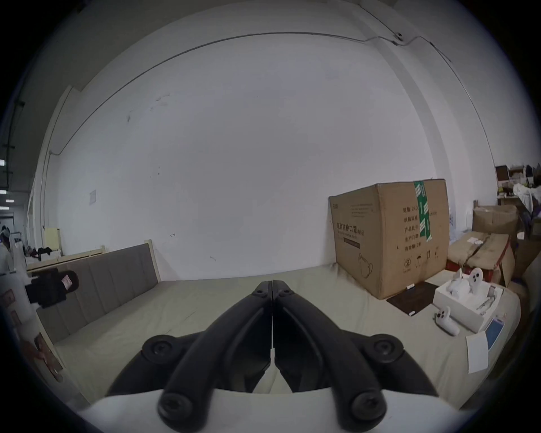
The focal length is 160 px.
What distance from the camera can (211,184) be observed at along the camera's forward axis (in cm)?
115.6

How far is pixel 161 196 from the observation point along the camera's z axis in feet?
3.82

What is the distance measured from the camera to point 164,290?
37.12 inches

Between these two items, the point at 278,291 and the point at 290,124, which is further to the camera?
the point at 290,124

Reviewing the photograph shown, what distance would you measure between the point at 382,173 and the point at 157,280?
216.1 centimetres

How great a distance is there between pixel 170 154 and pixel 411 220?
1.71 metres

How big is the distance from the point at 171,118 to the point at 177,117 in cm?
7.9

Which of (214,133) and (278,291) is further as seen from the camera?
(214,133)

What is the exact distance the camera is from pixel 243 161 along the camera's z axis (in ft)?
3.77

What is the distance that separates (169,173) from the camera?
3.810ft

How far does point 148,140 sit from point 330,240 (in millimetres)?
1910

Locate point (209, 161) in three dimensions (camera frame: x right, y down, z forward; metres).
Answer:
(-0.476, -0.435, 1.153)

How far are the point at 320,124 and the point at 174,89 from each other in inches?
61.60

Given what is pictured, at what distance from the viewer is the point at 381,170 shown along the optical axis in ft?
3.67

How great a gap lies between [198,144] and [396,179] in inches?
68.20

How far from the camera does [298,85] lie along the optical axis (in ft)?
3.66

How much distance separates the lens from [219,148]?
1150 millimetres

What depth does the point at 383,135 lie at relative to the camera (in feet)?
3.60

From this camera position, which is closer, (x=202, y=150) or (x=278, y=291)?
(x=278, y=291)

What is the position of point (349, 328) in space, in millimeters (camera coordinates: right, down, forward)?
(275, 390, 425)

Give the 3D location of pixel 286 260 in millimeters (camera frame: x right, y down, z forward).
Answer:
(123, 328, 1157)
